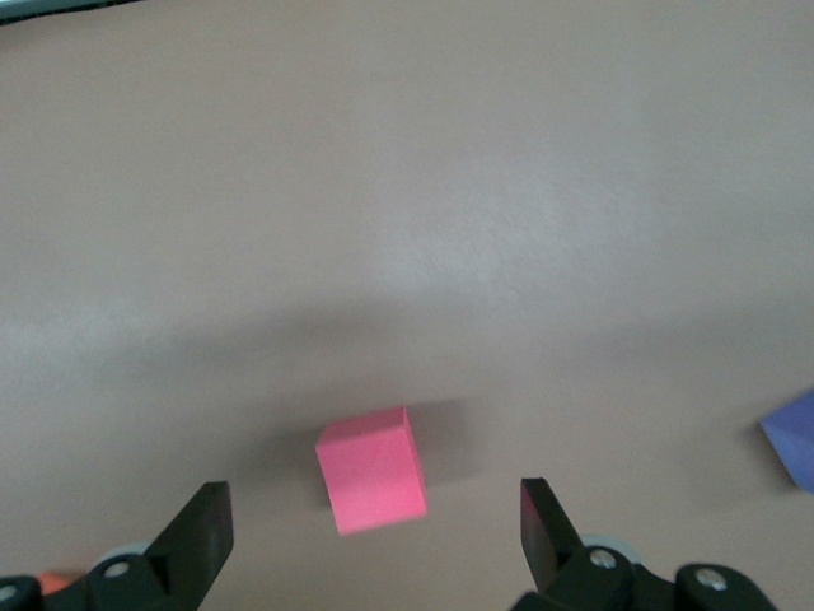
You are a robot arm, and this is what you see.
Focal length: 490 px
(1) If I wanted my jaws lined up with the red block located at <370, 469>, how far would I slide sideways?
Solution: 0.013 m to the left.
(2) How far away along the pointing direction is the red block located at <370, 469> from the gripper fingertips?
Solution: 0.144 m.
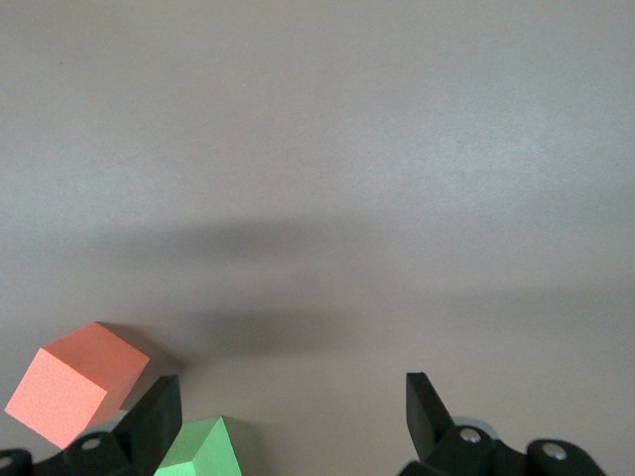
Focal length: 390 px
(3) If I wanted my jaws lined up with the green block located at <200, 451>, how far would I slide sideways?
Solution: 0.079 m to the left.
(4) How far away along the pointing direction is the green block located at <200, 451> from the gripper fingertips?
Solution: 0.116 m.
